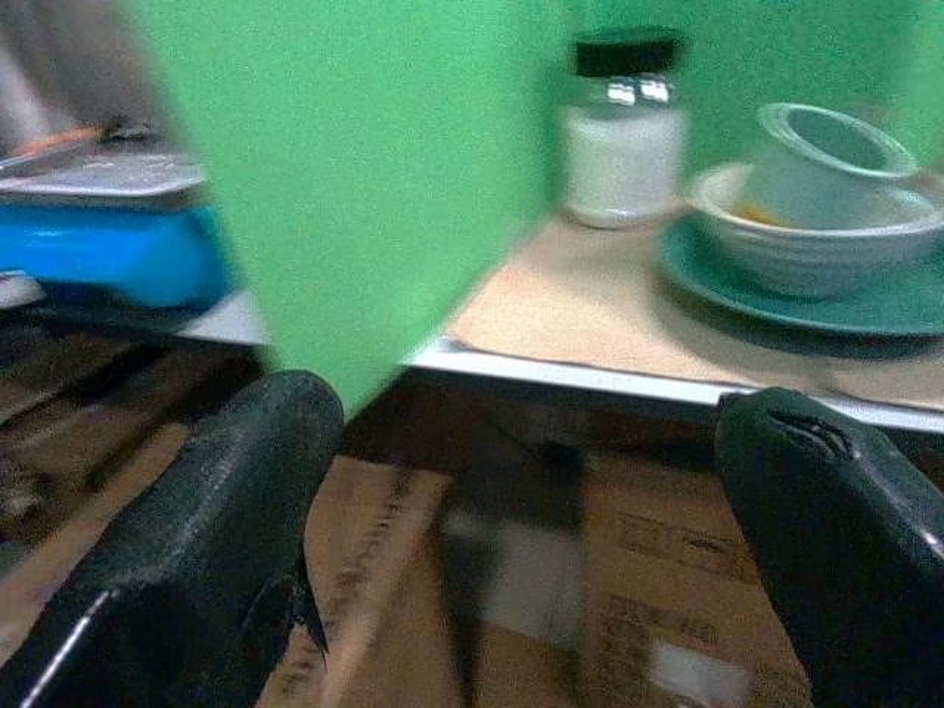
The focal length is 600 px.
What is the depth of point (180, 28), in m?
0.22
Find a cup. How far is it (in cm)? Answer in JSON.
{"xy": [828, 170], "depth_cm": 33.0}
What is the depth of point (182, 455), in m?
0.07
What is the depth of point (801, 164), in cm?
33.5
